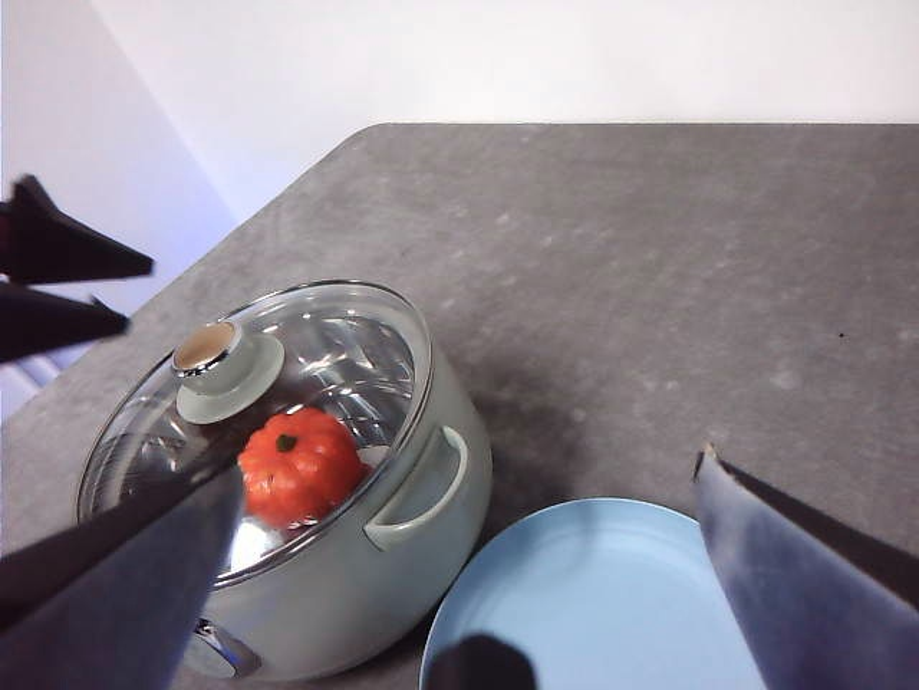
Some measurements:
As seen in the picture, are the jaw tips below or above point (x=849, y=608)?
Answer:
The jaw tips appear above point (x=849, y=608) in the picture.
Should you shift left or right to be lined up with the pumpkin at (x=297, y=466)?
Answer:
Going by the photo, left.
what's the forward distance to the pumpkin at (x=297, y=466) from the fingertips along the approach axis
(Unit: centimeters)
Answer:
24.3 cm in the pointing direction.
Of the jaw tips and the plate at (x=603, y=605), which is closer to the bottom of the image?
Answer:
The plate at (x=603, y=605) is closer to the bottom edge than the jaw tips.
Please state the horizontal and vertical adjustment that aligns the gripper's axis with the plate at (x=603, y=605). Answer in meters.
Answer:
Aligning the claw with the plate at (x=603, y=605) in the end effector's frame takes 0.080 m right and 0.214 m down.
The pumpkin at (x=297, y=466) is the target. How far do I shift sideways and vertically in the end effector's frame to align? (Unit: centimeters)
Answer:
Move the gripper 11.0 cm left and 15.1 cm down.
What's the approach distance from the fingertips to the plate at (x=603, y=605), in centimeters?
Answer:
Around 18.9 cm forward.
